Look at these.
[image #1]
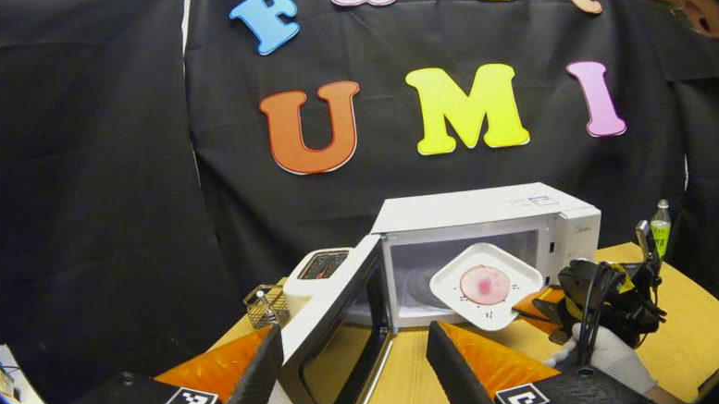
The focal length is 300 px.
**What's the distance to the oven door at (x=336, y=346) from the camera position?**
Approximately 11.0 in

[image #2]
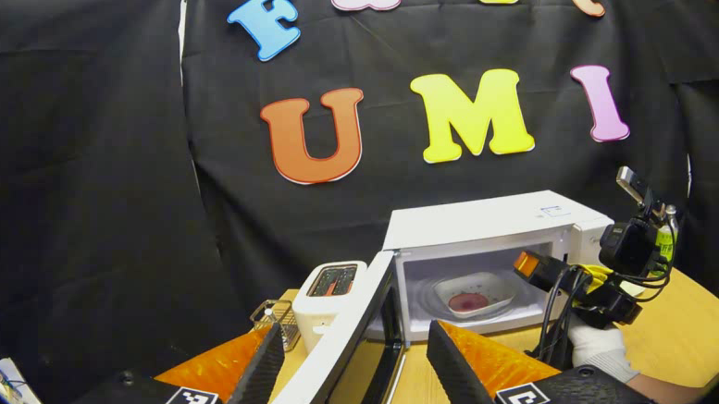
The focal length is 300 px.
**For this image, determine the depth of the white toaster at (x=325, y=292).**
Approximately 19.3 in

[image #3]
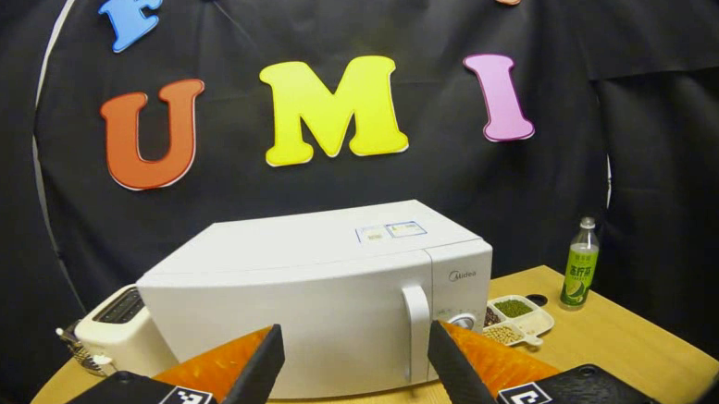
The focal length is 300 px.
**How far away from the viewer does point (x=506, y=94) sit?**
Approximately 27.2 in

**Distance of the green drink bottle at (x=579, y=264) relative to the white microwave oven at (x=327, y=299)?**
Approximately 17.4 in

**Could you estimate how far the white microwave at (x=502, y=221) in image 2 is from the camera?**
Approximately 18.4 in

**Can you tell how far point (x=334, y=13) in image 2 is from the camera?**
Approximately 29.5 in

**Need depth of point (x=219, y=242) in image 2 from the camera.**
Approximately 33.4 in

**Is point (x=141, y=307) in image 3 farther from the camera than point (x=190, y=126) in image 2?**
No

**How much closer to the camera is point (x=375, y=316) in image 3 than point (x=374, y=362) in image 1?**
4.7 in

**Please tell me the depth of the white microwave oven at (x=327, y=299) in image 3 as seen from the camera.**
Approximately 10.5 in

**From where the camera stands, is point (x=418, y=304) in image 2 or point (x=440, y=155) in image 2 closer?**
Point (x=418, y=304) in image 2

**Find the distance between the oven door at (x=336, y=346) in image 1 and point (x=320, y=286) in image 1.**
Approximately 7.9 in

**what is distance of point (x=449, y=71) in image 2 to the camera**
Approximately 29.5 in

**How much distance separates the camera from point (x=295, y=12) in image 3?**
Approximately 24.1 in

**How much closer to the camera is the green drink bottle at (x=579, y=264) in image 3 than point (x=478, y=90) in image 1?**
13.7 in

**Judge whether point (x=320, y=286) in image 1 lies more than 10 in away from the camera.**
Yes

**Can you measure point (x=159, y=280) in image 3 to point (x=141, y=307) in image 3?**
Approximately 6.4 in

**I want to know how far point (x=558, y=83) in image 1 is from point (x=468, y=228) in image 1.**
Approximately 27.3 in

